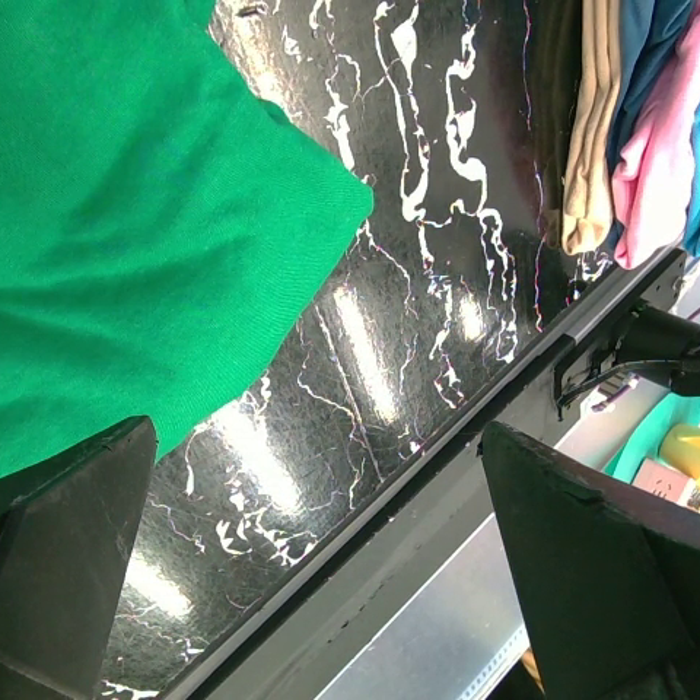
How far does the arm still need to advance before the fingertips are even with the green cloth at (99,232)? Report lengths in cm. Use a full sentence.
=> Ignoring sideways offset, the green cloth at (99,232) is ahead of the fingertips along the gripper's pointing direction by 5.6 centimeters.
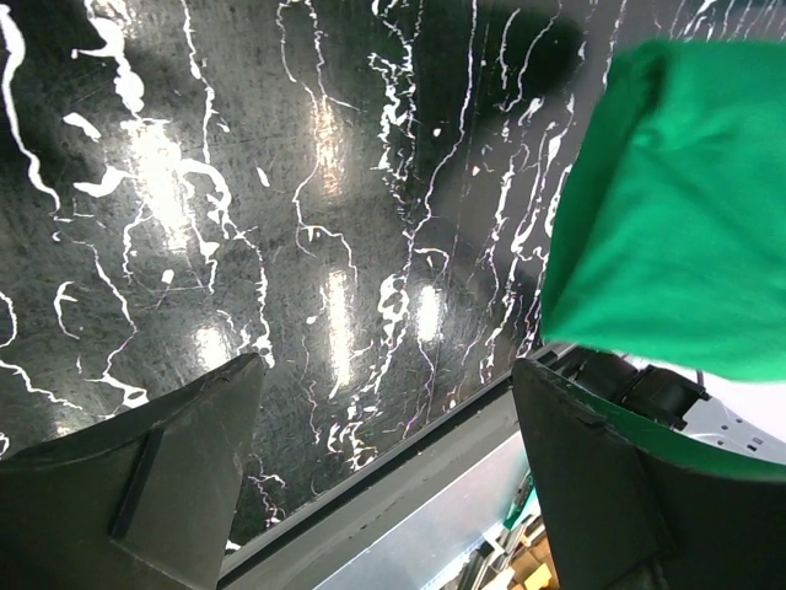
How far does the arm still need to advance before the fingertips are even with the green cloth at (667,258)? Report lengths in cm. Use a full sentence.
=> Ignoring sideways offset, the green cloth is ahead of the fingertips along the gripper's pointing direction by 7.0 centimeters.
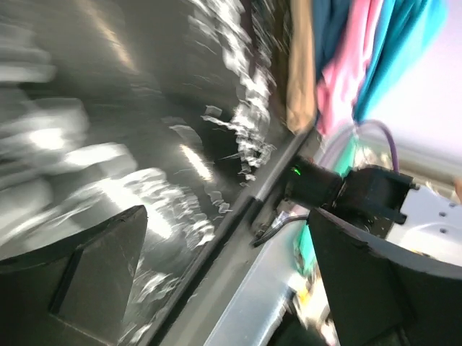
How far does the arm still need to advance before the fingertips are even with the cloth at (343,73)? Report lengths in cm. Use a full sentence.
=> Ignoring sideways offset, the cloth at (343,73) is ahead of the fingertips along the gripper's pointing direction by 16.9 centimeters.
